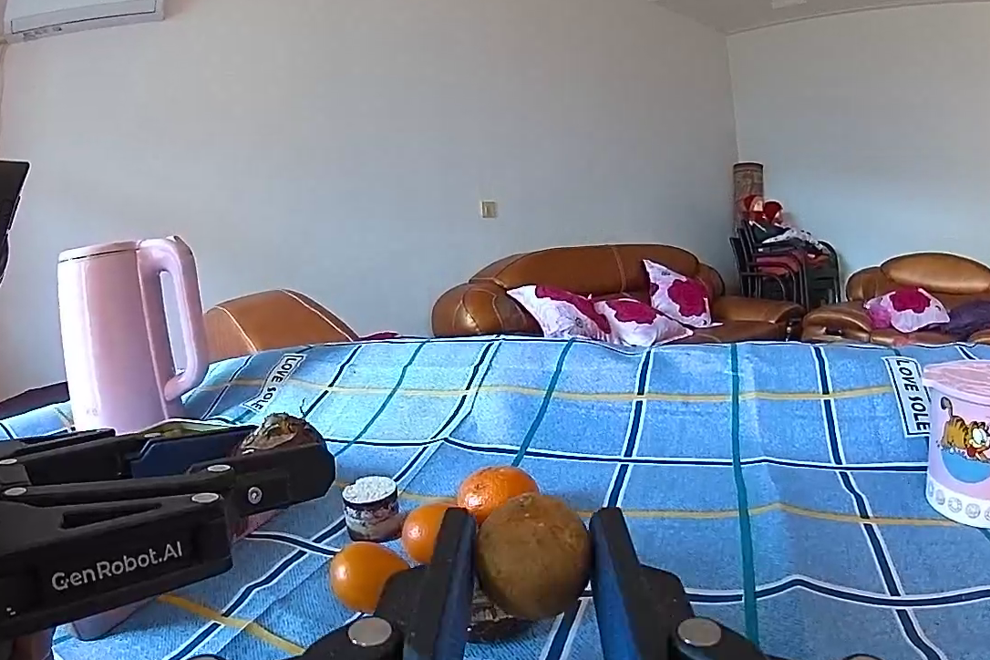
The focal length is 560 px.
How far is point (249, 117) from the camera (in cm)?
210.9
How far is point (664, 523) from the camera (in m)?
0.298
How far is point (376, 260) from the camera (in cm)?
260.3
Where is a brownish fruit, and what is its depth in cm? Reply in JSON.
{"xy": [532, 551], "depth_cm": 10.6}
